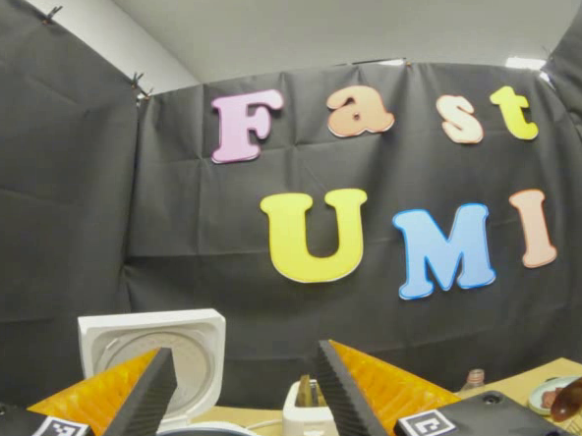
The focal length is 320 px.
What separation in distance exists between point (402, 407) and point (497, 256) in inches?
43.18

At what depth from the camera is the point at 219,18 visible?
7.353ft

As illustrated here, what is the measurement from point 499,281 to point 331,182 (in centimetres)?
74.1

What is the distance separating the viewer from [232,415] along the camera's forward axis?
2.598ft

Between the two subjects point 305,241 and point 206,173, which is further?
point 206,173

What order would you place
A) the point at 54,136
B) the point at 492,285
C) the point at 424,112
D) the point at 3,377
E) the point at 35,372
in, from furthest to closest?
1. the point at 424,112
2. the point at 492,285
3. the point at 54,136
4. the point at 35,372
5. the point at 3,377

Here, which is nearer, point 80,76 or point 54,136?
point 54,136

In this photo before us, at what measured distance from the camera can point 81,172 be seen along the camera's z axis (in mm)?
944

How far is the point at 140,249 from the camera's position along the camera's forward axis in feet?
3.641

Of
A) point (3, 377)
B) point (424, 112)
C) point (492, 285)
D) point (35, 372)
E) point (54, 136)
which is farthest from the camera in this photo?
point (424, 112)

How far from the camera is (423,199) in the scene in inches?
40.25

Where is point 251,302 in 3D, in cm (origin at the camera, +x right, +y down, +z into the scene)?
(-12.5, 32.0, 99.6)

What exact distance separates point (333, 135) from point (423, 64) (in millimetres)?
652

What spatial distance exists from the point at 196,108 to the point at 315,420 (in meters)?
1.409

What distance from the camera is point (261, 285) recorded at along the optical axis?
101.0 cm

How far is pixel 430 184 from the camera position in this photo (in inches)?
40.72

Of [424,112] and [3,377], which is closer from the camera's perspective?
[3,377]

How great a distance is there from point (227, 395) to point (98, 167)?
1.082m

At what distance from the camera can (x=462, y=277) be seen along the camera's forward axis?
36.75 inches

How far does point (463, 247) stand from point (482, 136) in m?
0.522

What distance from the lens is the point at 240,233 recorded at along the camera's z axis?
1.080 metres

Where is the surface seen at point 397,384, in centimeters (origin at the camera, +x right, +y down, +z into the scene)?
(4.5, 7.4, 10.3)

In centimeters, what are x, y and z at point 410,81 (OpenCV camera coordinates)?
(54.9, -66.6, 118.8)
